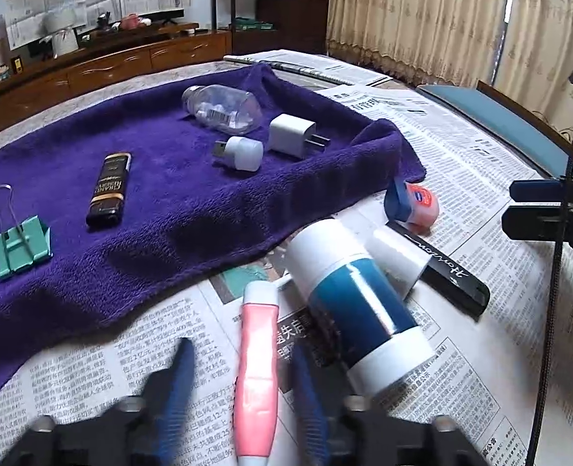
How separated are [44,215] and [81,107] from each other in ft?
0.902

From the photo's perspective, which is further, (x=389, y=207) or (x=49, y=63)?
(x=49, y=63)

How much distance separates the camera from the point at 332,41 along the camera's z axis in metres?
2.494

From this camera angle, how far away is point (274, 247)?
0.553ft

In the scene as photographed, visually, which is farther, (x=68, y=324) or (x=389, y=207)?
(x=389, y=207)

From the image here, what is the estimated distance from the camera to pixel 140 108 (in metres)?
0.263

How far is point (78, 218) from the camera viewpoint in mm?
166

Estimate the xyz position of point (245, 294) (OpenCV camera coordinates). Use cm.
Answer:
(-1.8, 2.7, 13.3)

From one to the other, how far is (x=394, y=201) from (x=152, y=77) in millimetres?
447

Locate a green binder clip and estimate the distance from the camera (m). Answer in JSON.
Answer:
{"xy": [20, 243], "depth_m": 0.129}

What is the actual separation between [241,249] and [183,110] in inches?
8.18

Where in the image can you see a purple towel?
(158,204)

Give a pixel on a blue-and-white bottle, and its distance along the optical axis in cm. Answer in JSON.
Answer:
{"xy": [355, 312], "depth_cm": 10.5}

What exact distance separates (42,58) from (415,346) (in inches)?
88.33

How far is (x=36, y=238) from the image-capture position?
5.30 inches

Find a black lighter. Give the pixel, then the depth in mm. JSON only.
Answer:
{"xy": [109, 189], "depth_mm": 173}

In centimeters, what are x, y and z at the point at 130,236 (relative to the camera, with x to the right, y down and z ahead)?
(-6.5, 0.0, 11.6)

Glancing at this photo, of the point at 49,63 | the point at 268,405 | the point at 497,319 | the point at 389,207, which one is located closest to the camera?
the point at 268,405

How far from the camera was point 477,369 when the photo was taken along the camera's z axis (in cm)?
12.6

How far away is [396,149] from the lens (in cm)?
21.4

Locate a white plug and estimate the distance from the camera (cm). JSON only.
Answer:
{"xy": [291, 135], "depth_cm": 22.3}

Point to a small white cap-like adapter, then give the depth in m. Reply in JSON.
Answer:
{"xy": [242, 152], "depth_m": 0.200}

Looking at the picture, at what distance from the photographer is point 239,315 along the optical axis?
135 mm
